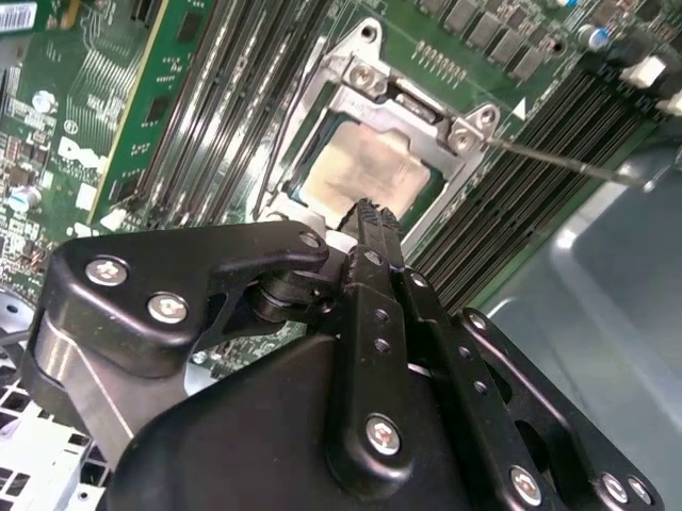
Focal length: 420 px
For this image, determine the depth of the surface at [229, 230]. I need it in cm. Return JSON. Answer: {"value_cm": 9.9}
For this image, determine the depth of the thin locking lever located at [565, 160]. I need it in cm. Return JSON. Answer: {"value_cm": 17.2}
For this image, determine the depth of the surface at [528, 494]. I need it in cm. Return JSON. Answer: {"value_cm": 6.4}
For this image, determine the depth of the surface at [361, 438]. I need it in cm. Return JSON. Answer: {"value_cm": 6.0}
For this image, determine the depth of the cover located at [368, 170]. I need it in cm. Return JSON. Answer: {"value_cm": 16.8}
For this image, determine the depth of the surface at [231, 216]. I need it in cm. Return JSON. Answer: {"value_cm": 18.6}
